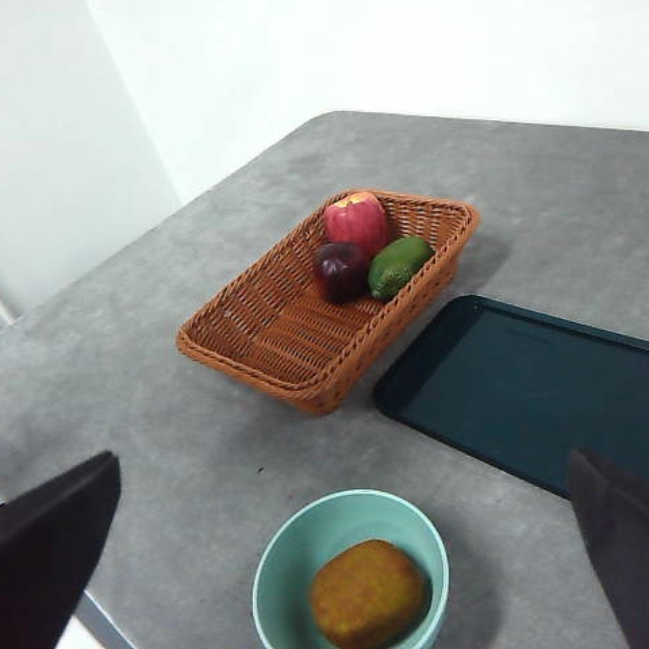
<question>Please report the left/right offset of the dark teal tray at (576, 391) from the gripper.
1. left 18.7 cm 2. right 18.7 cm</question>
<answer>2.</answer>
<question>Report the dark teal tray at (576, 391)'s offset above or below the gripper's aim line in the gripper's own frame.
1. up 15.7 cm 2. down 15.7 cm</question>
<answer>2.</answer>
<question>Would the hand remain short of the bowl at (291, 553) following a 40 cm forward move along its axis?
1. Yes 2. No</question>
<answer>2.</answer>
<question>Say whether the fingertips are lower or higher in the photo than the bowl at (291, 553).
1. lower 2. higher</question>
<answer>2.</answer>
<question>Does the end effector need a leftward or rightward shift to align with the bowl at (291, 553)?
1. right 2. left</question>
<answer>2.</answer>
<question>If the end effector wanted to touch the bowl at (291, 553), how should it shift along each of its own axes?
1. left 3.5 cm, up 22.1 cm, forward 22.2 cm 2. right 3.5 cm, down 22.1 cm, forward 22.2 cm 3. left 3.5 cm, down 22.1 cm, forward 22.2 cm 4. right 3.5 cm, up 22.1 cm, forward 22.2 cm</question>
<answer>3.</answer>
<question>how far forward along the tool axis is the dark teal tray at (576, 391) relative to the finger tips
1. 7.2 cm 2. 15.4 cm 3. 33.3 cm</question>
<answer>3.</answer>
